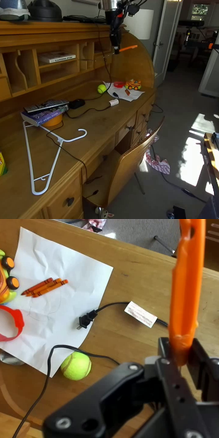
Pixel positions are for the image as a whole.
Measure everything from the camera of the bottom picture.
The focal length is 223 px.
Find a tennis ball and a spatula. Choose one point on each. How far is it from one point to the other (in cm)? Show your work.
Tennis ball: at (76, 366), depth ≈ 46.2 cm
Spatula: at (187, 285), depth ≈ 13.4 cm
Difference in the image plane ≈ 18.6 cm
Depth difference = 46.2 - 13.4 = 32.8 cm
Straight-line distance = √(difference in the image plane² + depth difference²) = √(18.6² + 32.8²) = 37.7 cm
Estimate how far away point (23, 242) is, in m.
0.478
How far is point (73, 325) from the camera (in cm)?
50.1
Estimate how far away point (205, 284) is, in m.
0.456
